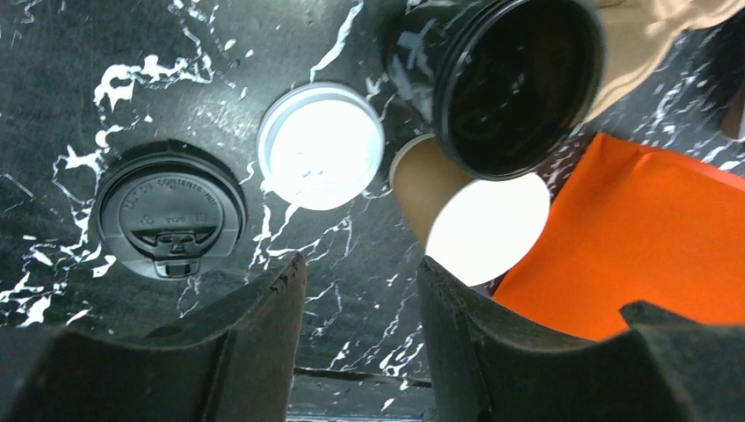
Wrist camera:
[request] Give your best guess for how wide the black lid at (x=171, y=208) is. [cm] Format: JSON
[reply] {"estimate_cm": 8.3}
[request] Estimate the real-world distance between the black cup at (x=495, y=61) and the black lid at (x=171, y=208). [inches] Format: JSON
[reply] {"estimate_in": 8.7}
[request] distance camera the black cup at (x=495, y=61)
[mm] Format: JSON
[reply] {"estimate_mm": 234}
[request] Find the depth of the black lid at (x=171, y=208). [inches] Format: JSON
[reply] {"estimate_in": 9.3}
